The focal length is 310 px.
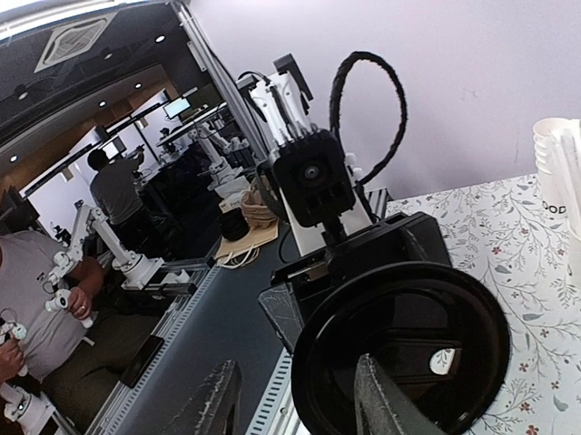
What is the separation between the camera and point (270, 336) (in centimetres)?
58.0

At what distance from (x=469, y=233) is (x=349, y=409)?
1.805ft

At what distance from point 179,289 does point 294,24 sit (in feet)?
2.607

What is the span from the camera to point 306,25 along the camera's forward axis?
634 millimetres

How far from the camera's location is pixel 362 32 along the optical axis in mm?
600

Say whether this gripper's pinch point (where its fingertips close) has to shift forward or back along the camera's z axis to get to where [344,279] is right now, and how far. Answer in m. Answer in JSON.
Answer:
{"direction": "forward", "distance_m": 0.086}

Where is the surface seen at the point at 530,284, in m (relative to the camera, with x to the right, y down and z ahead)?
(0.385, 0.111, 0.388)

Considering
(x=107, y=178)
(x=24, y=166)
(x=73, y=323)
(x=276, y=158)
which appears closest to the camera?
(x=276, y=158)

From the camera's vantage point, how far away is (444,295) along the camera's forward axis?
0.107 meters

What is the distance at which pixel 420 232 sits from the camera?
0.166 metres

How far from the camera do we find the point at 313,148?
0.486 ft

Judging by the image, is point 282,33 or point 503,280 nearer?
point 503,280

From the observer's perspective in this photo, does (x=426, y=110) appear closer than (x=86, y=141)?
Yes

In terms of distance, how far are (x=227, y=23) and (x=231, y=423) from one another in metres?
0.843

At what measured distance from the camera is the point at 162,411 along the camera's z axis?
51.3 centimetres

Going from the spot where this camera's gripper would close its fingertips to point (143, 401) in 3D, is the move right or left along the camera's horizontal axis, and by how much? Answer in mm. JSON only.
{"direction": "left", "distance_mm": 334}

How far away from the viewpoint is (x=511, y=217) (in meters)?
0.516

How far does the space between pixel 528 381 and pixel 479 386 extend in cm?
32.8

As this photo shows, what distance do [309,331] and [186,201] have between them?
13.046ft

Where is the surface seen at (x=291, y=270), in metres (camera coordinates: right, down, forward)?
(0.000, 0.036, 0.198)

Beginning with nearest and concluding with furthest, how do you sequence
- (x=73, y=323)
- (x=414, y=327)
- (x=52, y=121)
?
(x=414, y=327) → (x=73, y=323) → (x=52, y=121)

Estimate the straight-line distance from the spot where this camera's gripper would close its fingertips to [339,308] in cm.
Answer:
2.7

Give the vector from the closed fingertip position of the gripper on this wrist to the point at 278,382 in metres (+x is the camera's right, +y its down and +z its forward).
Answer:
(-0.025, 0.235, 0.385)

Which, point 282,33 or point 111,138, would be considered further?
point 111,138

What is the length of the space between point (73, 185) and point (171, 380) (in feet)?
10.494

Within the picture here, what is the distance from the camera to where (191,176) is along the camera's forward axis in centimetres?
390.6

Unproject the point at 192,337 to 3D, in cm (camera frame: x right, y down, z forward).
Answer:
(-24.1, 29.5, 68.2)
